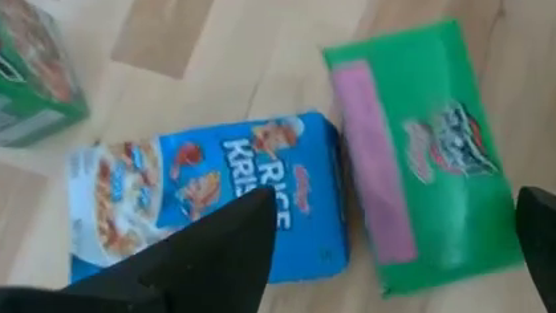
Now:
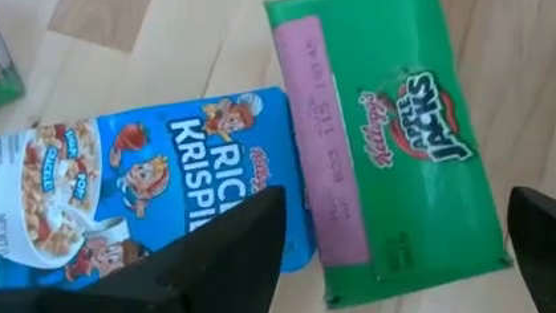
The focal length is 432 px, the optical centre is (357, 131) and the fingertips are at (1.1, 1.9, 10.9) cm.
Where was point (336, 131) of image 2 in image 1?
[386, 153]
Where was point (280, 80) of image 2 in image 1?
[324, 107]
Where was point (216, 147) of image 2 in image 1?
[263, 164]
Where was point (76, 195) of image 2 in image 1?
[141, 205]
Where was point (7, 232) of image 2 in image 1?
[80, 236]
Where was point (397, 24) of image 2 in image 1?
[428, 62]
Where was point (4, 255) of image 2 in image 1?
[78, 256]
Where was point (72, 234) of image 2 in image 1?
[136, 238]
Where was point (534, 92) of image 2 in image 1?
[547, 113]
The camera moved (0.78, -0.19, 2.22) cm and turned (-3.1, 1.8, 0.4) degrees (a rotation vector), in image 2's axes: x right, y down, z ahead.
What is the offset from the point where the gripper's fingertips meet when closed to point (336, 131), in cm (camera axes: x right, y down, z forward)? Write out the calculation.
Same point in image 1: (386, 153)
Lens distortion: small
Without the rotation = (386, 153) rotated by (3.1, -1.8, -0.4) degrees = (372, 129)
Parallax in x = 372 − 336 = 36 px
Pixels from centre = 372 − 357 = 15 px
Depth = (focal length × move right − pixels from centre × move ahead) ÷ parallax = (432 × 0.78 − 15 × 2.22) ÷ 36 = (336.96 − 33.3) ÷ 36 = 303.66 ÷ 36 = 8.4 cm
Right of the camera = (x − centre x) × depth ÷ focal length = (336 − 357) × 8.4 ÷ 432 = -0.4 cm
Down from the camera = (y − centre y) × depth ÷ focal length = (131 − 131) × 8.4 ÷ 432 = 0.0 cm
From the fingertips = (right, down, depth) − fingertips = (-0.4, 0.0, 8.4) − (1.1, 1.9, 10.9) = (-1.5, -1.9, -2.5) cm
Between the fingers? no
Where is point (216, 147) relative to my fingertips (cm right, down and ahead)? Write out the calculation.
Same point in image 1: (263, 164)
Lens distortion: small
Without the rotation = (263, 164) rotated by (3.1, -1.8, -0.4) degrees = (249, 141)
Parallax in x = 249 − 216 = 33 px
Pixels from centre = 249 − 357 = -108 px
Depth = (focal length × move right − pixels from centre × move ahead) ÷ parallax = (432 × 0.78 − (-108) × 2.22) ÷ 33 = (336.96 − (-239.76)) ÷ 33 = 576.72 ÷ 33 = 17.5 cm
Right of the camera = (x − centre x) × depth ÷ focal length = (216 − 357) × 17.5 ÷ 432 = -5.7 cm
Down from the camera = (y − centre y) × depth ÷ focal length = (147 − 131) × 17.5 ÷ 432 = 0.6 cm
From the fingertips = (right, down, depth) − fingertips = (-5.7, 0.6, 17.5) − (1.1, 1.9, 10.9) = (-6.8, -1.3, 6.6) cm
Between the fingers? no
